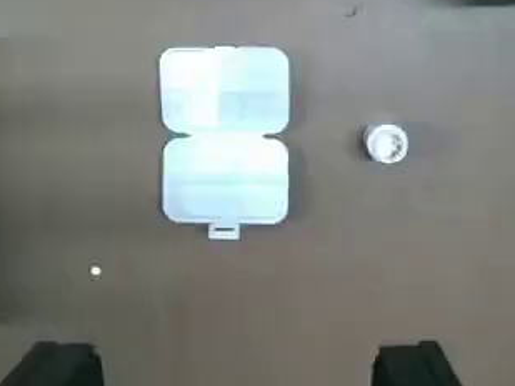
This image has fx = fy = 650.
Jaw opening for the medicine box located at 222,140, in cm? 9.8 cm
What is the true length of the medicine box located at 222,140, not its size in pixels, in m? 0.164 m
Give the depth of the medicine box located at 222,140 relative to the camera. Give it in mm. 565 mm
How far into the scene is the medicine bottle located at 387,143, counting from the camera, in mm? 536 mm
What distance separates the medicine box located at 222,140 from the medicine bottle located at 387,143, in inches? 5.6 in
